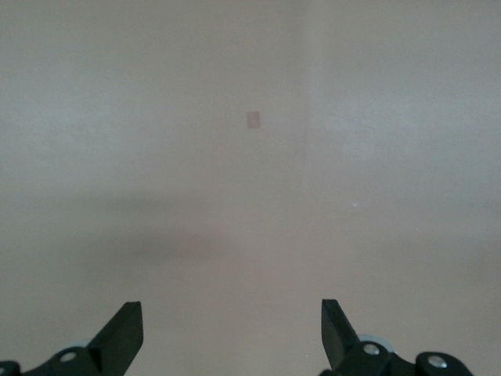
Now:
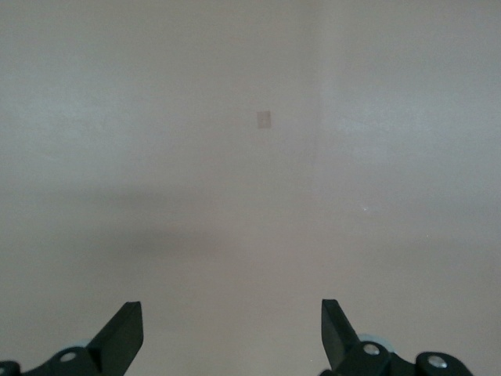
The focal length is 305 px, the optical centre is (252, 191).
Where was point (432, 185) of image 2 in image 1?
[420, 179]
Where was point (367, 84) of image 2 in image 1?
[353, 82]
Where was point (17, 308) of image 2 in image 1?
[17, 311]
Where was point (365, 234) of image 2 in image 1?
[355, 230]
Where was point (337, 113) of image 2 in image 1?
[324, 111]
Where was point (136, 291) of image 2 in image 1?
[136, 292]
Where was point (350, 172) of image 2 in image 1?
[339, 169]
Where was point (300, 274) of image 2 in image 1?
[293, 270]
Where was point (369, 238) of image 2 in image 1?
[359, 233]
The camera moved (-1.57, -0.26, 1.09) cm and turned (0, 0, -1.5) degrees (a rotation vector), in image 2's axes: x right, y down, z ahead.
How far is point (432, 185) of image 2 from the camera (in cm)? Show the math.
Match in image 1: (420, 179)
Lens distortion: small
With the camera's turn undone = (420, 179) rotated by (0, 0, 1.5) degrees = (420, 183)
Disparity in x = 420 − 432 = -12 px
Pixels from centre = 420 − 252 = 168 px
Depth = (focal length × move right − pixels from centre × move ahead) / disparity = (305 × (-1.57) − 168 × 1.09) / (-12) = (-478.85 − 183.12) / (-12) = -661.97 / (-12) = 55.2 cm
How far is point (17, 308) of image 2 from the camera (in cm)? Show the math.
Match in image 1: (17, 311)
Lens distortion: small
With the camera's turn undone = (17, 311) rotated by (0, 0, 1.5) degrees = (14, 305)
Disparity in x = 14 − 17 = -3 px, too small to triangulate
Estimated depth ≈ 58.6 cm
